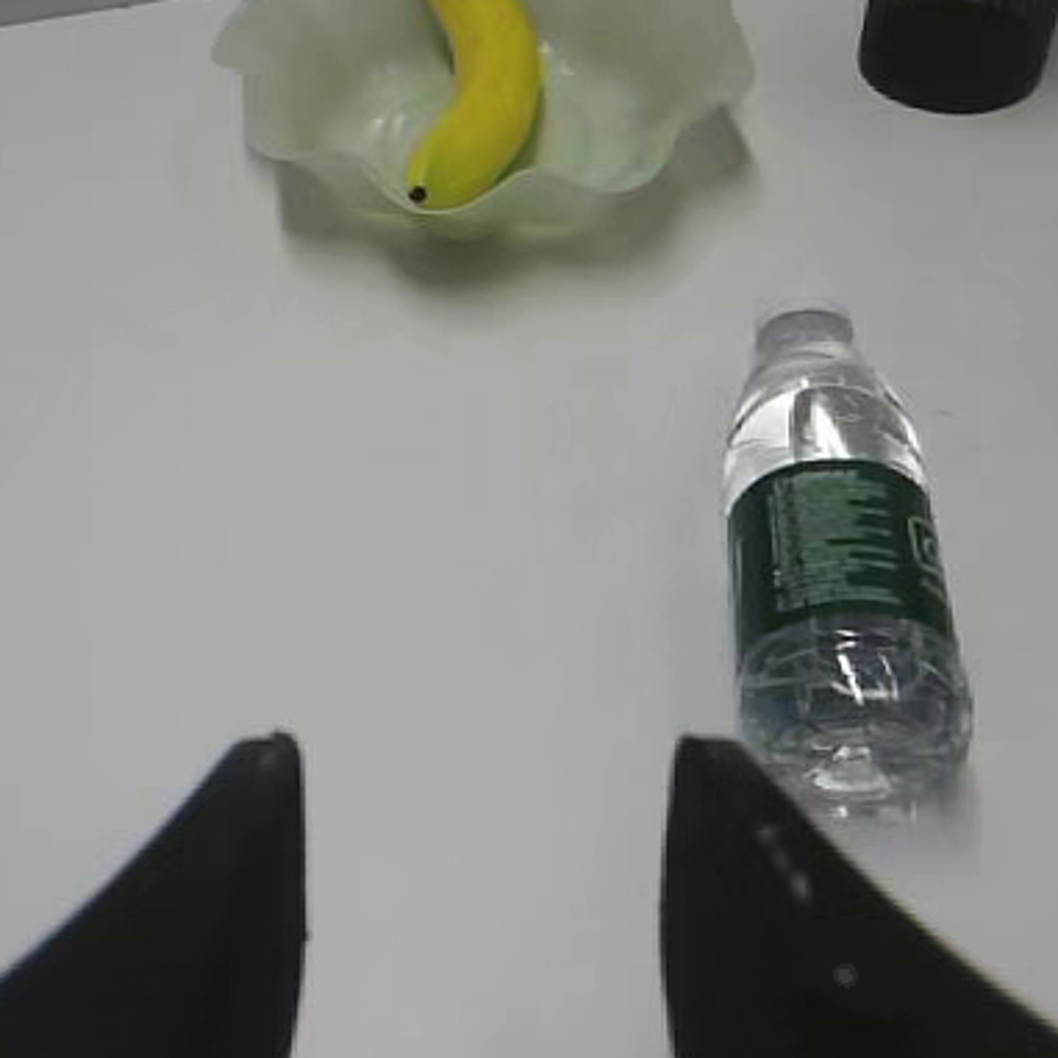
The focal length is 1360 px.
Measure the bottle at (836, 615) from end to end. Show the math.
Actual size ≈ 15.8 cm
Opposite edges: (773, 314), (876, 806)
Size in pixels = sqrt((876 - 773)^2 + (806 - 314)^2) = 503 px
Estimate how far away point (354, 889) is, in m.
0.37
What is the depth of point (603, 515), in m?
0.45
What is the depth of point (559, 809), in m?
0.38
